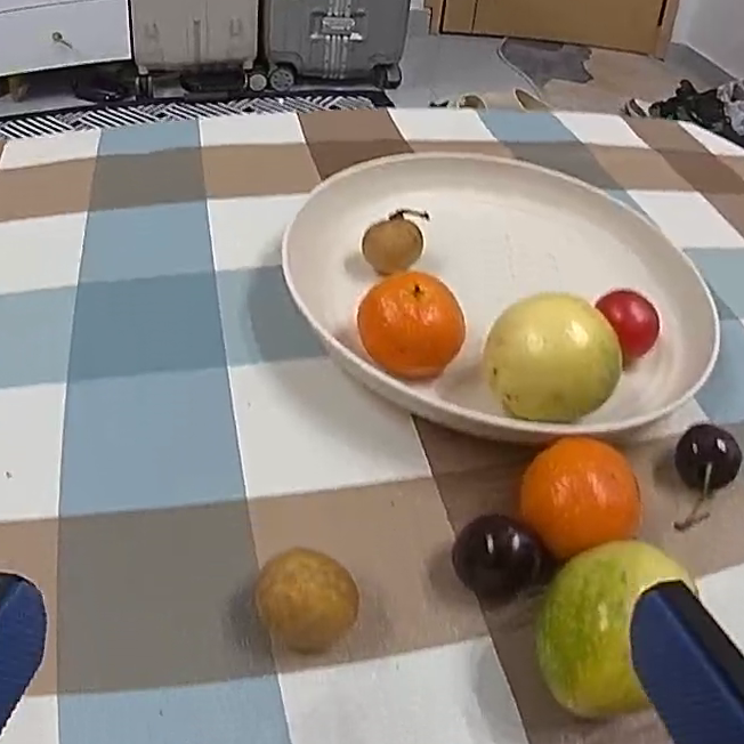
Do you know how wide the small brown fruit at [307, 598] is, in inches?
1.3 inches

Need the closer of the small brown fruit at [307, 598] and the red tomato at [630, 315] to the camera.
the small brown fruit

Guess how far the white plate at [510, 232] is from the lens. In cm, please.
42.2 centimeters

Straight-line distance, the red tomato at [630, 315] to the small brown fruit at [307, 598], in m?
0.214 meters

